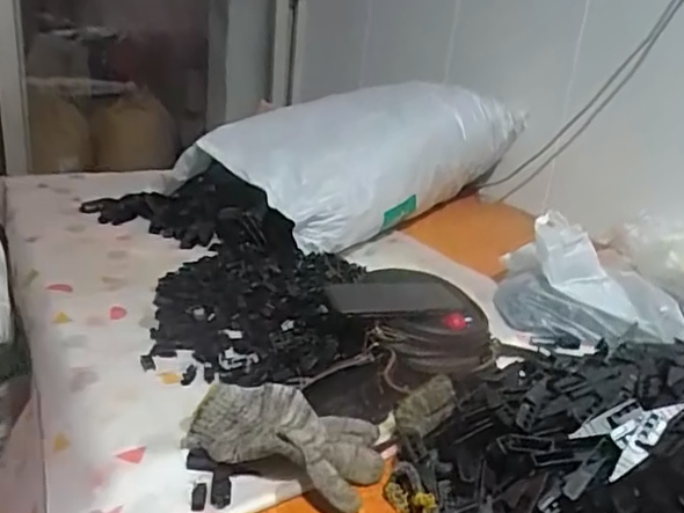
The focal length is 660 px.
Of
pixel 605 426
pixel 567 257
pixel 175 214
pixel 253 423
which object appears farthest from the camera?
pixel 175 214

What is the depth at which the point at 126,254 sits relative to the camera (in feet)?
3.376

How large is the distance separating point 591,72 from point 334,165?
0.536 metres

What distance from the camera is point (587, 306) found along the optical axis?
895mm

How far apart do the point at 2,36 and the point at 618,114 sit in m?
1.707

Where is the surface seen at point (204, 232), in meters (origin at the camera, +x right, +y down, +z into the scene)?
(-0.227, -0.040, 1.096)

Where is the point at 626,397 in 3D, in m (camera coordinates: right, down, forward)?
(0.238, 0.118, 0.554)

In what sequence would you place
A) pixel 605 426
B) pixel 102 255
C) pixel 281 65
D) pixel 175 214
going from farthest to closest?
pixel 281 65 > pixel 175 214 > pixel 102 255 > pixel 605 426

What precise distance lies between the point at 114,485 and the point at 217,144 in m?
0.650

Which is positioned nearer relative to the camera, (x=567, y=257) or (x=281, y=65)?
(x=567, y=257)

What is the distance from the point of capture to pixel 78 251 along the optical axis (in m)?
1.026

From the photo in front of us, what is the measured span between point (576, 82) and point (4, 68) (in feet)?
5.599

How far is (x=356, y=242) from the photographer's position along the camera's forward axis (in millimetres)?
1103

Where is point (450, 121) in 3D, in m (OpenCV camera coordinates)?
(0.212, -0.266, 1.295)

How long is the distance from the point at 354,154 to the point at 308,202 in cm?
15.2

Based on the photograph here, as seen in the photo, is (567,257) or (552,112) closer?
(567,257)

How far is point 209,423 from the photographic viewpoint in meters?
0.607

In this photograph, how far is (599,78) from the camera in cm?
124.2

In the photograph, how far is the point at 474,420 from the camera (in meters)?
0.606

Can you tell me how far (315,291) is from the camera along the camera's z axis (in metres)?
0.902

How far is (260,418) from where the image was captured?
2.031 ft

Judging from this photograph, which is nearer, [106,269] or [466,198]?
[106,269]

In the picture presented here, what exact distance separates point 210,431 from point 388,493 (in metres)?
0.169
